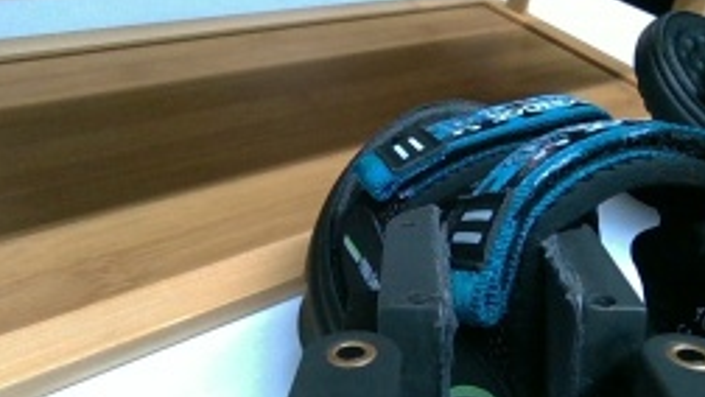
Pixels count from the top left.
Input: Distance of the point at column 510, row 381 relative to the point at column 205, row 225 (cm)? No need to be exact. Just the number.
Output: 17
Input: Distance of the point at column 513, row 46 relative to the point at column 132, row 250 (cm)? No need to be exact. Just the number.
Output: 30
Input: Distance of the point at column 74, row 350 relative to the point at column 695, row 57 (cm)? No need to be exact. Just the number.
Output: 24
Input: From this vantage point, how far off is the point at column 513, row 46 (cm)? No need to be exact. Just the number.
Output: 42
